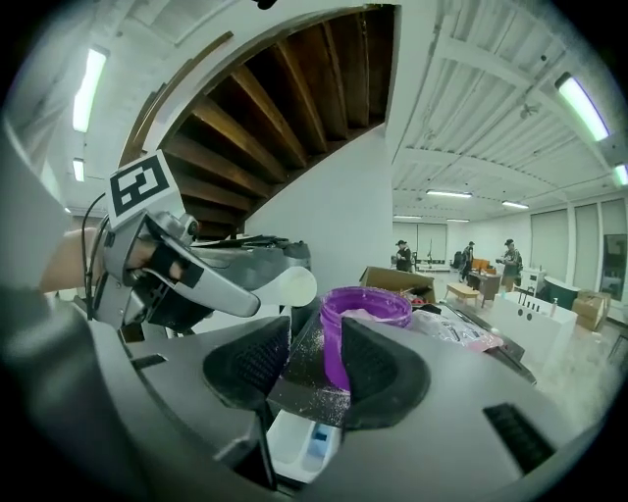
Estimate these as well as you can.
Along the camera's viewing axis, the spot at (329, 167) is 1519 millimetres out.
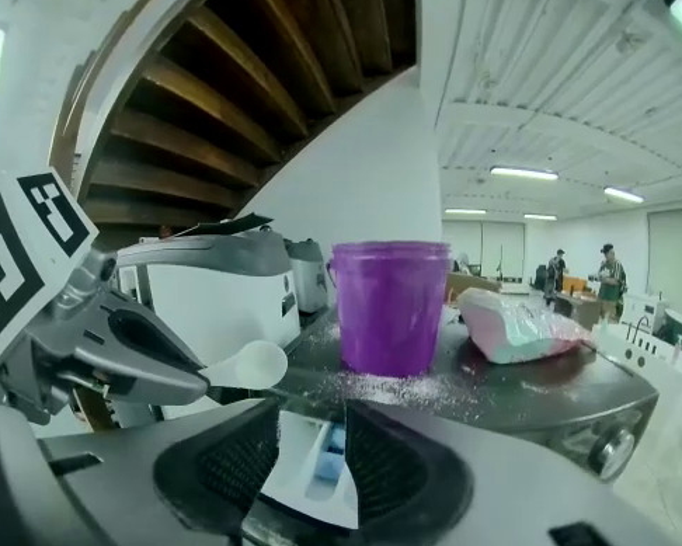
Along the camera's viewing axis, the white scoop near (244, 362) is 157 millimetres out.
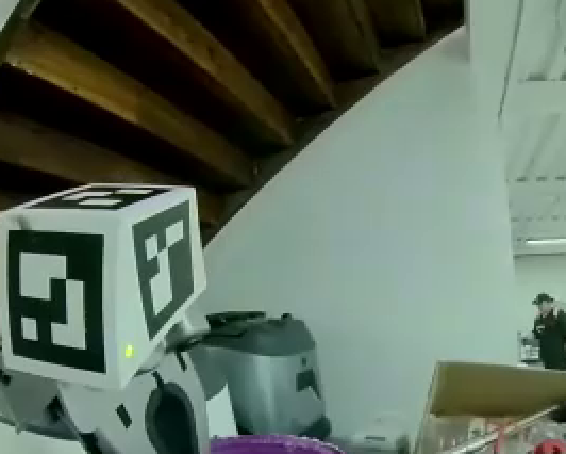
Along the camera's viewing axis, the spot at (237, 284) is 1730 millimetres out.
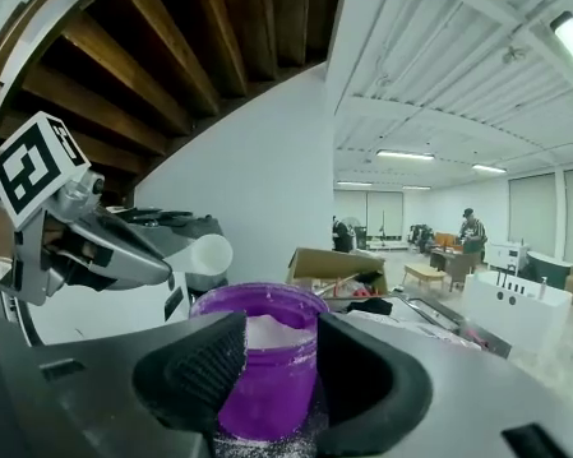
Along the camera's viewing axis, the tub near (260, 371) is 145 millimetres out.
